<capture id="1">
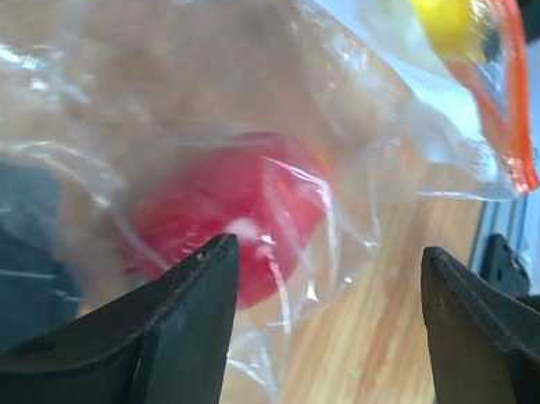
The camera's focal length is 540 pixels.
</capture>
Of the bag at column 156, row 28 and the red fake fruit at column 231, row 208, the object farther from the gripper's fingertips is the bag.
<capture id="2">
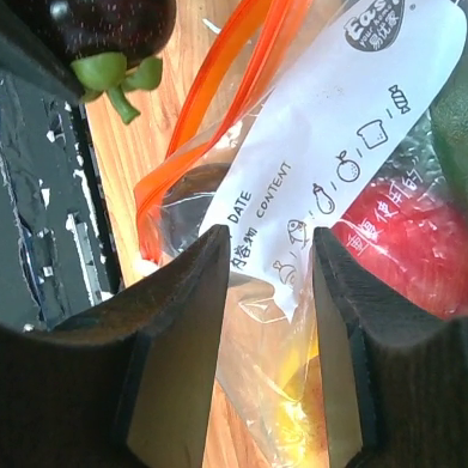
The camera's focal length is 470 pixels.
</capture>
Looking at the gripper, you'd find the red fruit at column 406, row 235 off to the right in this shot.
